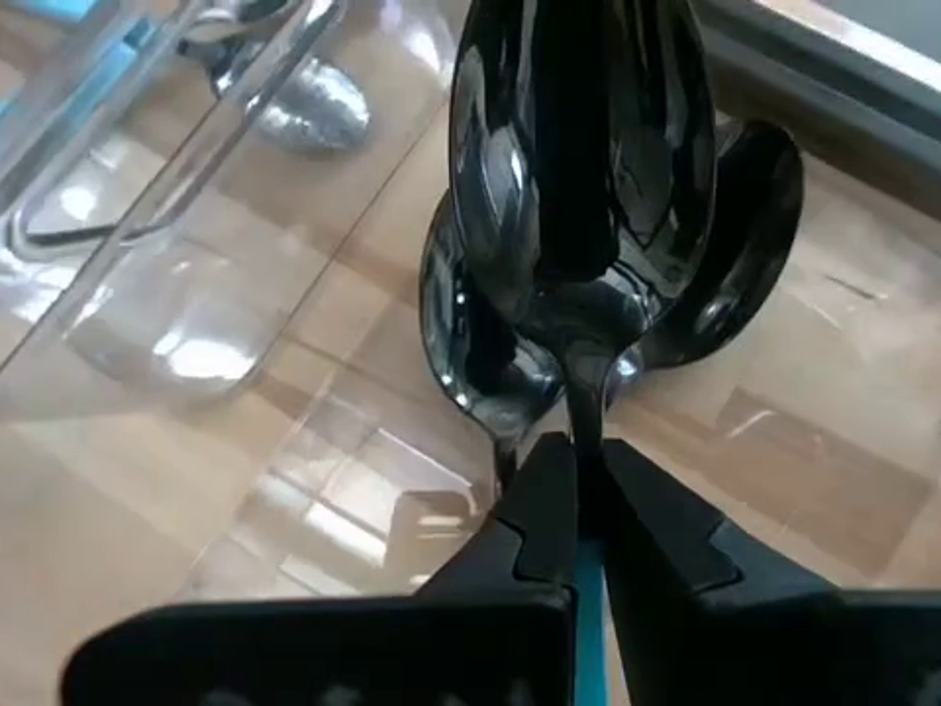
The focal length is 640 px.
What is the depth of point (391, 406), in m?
0.172
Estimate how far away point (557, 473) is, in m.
0.088
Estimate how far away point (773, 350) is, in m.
0.170
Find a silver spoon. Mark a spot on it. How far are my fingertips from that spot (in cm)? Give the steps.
Where the fingertips would meet: pixel (601, 459), depth ≈ 10.9 cm
Silver spoon: pixel (581, 114), depth ≈ 9.3 cm
Forward = object depth - fingertip depth = 9.3 - 10.9 = -1.6 cm
Right of the fingertips ≈ -0.4 cm
Down from the fingertips ≈ -5.3 cm
Total distance = √(forward² + right² + down²) = √((-1.6)² + (-0.4)² + (-5.3)²) = 5.6 cm
